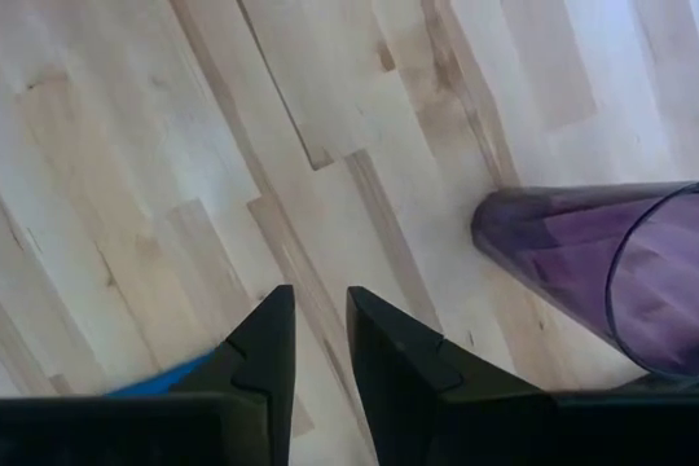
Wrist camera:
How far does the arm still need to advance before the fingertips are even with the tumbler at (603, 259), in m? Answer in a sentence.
Ignoring sideways offset, the tumbler at (603, 259) is ahead of the fingertips along the gripper's pointing direction by 0.088 meters.
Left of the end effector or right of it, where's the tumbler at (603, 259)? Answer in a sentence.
The lateral correction needed for the tumbler at (603, 259) is to the right.
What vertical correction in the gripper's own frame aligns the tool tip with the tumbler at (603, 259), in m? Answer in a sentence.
The up/down offset of the tumbler at (603, 259) from the tool axis, in the gripper's frame, is 0.027 meters down.
